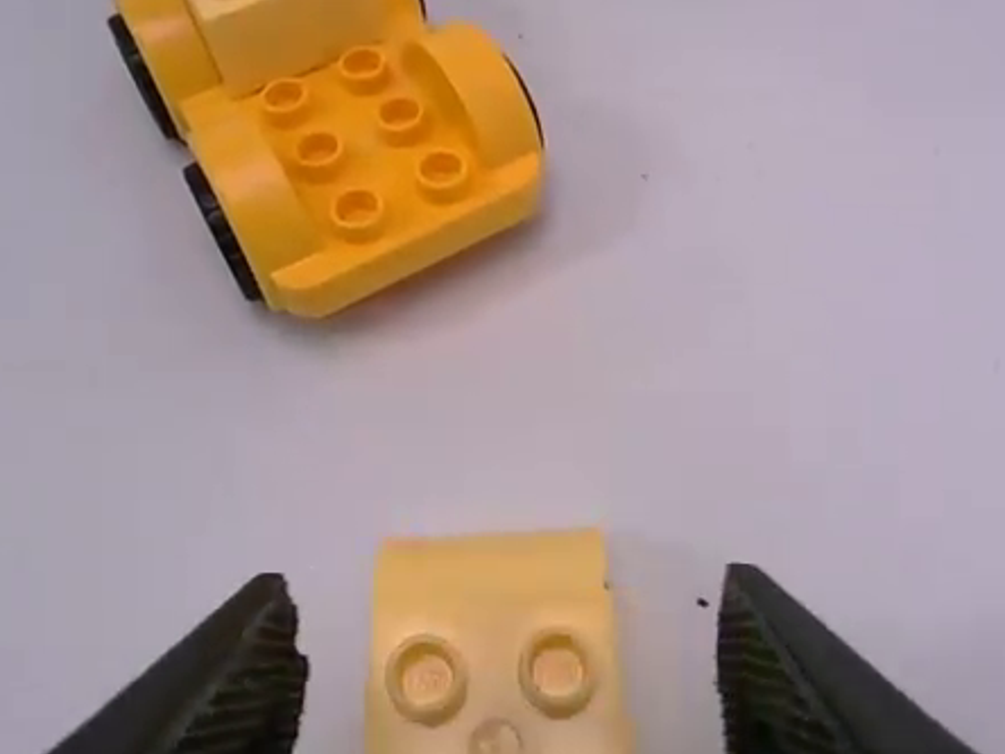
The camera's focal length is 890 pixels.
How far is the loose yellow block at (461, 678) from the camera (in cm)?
10.6
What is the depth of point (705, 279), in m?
0.165
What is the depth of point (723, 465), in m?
0.144
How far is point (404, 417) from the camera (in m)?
0.151
